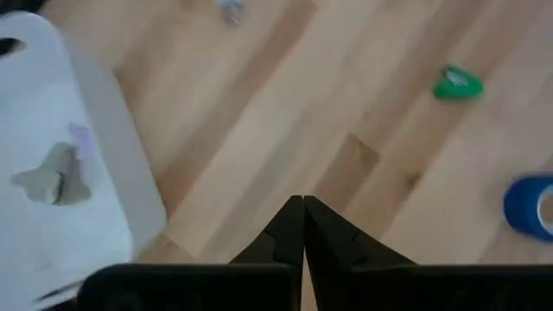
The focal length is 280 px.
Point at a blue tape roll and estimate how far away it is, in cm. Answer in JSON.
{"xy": [527, 191], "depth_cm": 24.9}
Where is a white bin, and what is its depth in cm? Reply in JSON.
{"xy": [64, 241], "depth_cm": 26.0}
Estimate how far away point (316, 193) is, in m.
0.269
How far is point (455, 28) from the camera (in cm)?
26.9
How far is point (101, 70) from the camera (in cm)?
24.1
